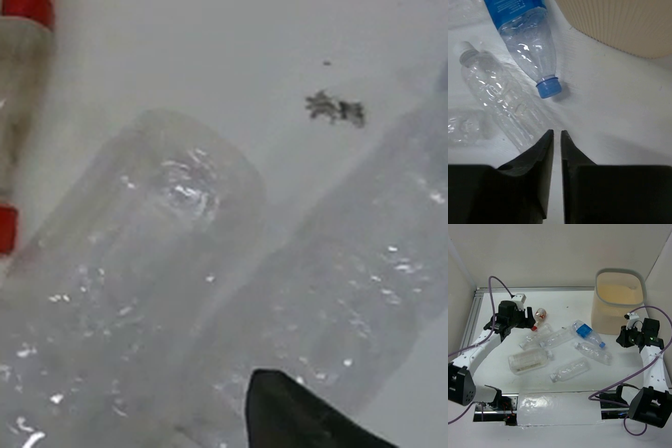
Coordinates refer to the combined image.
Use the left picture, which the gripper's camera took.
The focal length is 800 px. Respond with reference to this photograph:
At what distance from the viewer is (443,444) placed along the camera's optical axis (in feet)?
1.229

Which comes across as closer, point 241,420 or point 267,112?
point 241,420

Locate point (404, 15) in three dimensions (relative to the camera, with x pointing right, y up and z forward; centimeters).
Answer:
(8.4, 9.9, 40.7)

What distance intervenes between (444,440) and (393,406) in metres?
0.030

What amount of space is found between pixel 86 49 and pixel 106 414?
154 mm

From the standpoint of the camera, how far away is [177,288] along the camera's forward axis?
315 mm

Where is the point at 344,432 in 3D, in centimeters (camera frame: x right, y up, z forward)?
(1.6, -2.8, 10.9)

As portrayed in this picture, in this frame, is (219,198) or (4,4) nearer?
(4,4)

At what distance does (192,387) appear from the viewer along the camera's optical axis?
33.4 centimetres

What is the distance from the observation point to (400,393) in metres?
0.371

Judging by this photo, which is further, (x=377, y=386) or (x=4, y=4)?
(x=377, y=386)

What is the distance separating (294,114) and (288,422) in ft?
0.884

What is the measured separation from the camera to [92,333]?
0.296 meters

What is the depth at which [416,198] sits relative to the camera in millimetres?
390

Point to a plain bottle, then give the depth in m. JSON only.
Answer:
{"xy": [52, 347], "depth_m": 0.288}

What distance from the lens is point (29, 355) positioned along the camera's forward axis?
28.5 centimetres

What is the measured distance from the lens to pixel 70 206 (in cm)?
30.2

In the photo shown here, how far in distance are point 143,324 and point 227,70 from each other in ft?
0.412
